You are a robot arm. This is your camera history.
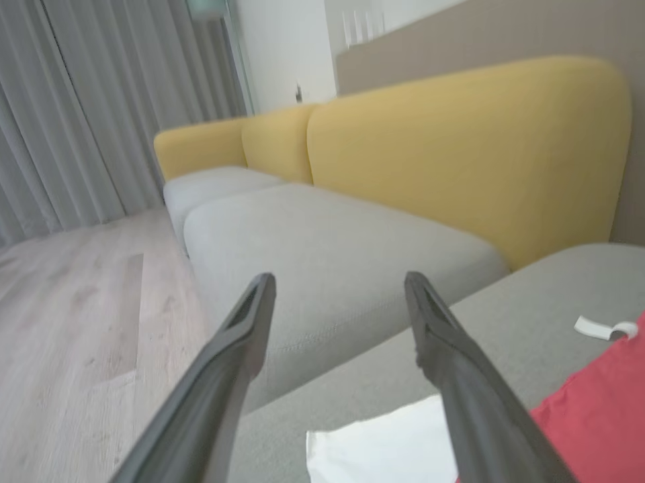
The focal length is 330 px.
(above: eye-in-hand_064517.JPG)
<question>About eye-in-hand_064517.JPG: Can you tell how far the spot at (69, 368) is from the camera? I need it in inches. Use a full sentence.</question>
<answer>The depth of the spot at (69, 368) is 42 inches.</answer>
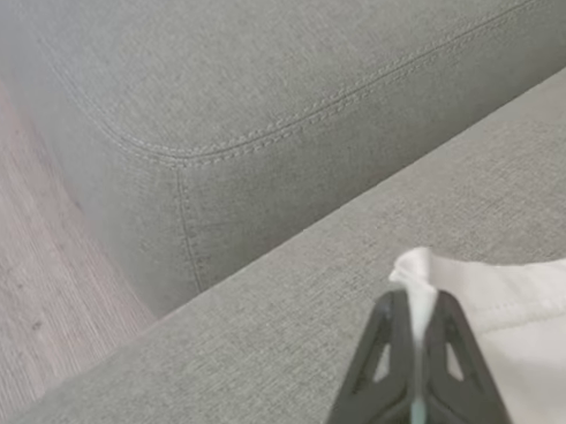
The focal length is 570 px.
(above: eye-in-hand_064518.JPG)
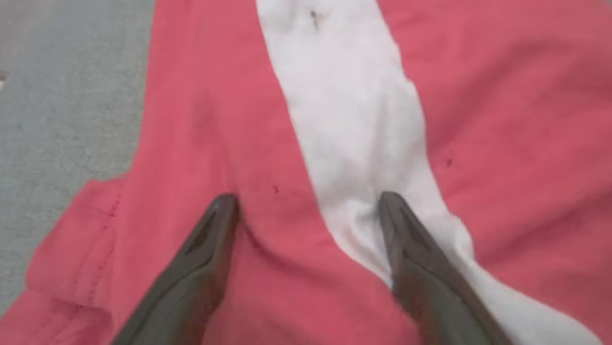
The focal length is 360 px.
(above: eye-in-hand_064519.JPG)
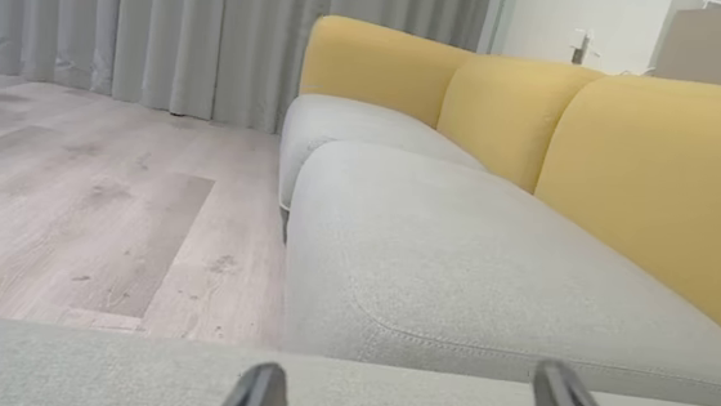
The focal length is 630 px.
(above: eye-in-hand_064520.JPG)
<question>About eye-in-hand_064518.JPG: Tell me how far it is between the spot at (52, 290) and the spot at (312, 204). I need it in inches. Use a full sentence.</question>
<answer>The Euclidean distance from the spot at (52, 290) to the spot at (312, 204) measures 20 inches.</answer>
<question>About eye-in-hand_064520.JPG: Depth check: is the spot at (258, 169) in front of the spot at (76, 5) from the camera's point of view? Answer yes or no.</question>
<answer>Yes</answer>
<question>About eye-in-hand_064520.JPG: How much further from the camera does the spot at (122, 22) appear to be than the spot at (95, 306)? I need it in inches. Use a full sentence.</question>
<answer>Behind the spot at (95, 306), at a greater camera distance, sits the spot at (122, 22), by 90 inches.</answer>
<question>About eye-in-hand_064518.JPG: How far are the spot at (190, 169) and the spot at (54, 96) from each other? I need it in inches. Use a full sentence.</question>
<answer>The actual distance between the spot at (190, 169) and the spot at (54, 96) is close to 6 inches.</answer>
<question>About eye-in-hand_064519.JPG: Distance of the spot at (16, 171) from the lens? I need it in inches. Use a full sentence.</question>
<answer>The depth at the spot at (16, 171) is 6 inches.</answer>
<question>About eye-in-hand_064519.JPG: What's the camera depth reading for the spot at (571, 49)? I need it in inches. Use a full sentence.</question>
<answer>Measured from the camera, the spot at (571, 49) is 4 inches away.</answer>
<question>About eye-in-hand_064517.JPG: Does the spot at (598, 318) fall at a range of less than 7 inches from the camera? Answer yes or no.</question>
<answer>No</answer>
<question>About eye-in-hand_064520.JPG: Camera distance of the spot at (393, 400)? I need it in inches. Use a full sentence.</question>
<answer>The camera is separated from the spot at (393, 400) by 14 inches.</answer>
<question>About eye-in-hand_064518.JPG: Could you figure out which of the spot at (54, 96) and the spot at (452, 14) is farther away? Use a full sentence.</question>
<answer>Of the spot at (54, 96) and the spot at (452, 14), the one with the larger depth is the spot at (54, 96).</answer>
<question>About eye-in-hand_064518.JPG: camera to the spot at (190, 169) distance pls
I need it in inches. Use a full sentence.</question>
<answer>The spot at (190, 169) lies at roughly 14 inches from the camera.</answer>
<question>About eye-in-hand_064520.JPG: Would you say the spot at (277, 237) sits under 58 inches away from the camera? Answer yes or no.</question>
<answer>No</answer>
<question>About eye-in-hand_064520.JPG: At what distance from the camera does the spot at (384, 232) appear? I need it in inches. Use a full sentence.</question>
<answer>Relative to the camera, the spot at (384, 232) sits at a depth of 32 inches.</answer>
